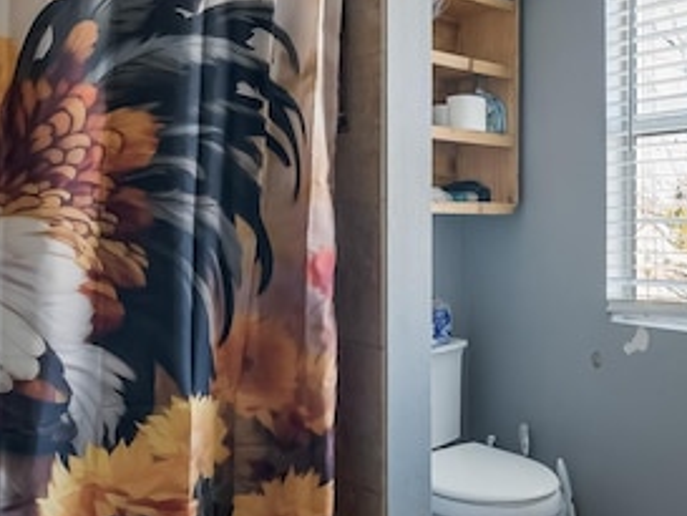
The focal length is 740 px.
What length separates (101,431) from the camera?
54.0 inches

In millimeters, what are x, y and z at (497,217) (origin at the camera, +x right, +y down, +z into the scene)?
(563, -146, 2615)

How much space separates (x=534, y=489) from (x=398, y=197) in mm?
1008

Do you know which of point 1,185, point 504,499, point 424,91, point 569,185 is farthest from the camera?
point 569,185

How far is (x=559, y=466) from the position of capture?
2388mm

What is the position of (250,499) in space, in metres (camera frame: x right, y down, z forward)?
(-0.16, 0.45, 1.51)

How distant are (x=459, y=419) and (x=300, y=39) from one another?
161cm

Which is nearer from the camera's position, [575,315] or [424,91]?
[424,91]

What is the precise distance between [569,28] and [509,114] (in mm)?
358

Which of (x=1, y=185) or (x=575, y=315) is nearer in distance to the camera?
(x=1, y=185)

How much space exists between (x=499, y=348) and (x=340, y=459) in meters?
1.12

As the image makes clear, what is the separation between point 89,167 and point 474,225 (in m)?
1.66

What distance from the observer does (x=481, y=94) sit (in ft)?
7.95

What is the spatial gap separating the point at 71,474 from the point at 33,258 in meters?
0.36

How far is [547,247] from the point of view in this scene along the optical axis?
2412 millimetres

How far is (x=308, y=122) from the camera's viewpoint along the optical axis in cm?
145

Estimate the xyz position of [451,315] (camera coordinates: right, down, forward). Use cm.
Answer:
(42, 22, 277)

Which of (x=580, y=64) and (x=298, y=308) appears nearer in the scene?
(x=298, y=308)

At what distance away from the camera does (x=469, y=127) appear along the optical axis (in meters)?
2.35

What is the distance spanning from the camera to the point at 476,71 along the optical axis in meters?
2.40

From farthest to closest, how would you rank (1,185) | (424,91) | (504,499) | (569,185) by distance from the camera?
(569,185) → (504,499) → (424,91) → (1,185)

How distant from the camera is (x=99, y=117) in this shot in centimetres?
132

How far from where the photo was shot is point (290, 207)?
1.46 meters
